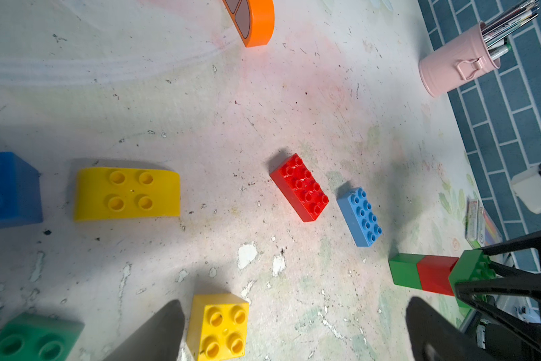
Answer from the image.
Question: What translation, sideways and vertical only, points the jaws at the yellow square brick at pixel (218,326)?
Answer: Left 5.0 cm, then down 6.2 cm.

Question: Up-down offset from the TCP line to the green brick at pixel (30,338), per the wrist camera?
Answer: Down 3.6 cm.

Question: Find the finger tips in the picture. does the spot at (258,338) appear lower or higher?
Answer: Lower.

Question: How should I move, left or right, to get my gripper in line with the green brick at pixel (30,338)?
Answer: Left.

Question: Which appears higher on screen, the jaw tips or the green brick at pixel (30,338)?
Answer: The jaw tips.

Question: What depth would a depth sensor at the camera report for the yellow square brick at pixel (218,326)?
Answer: About 14.8 cm.

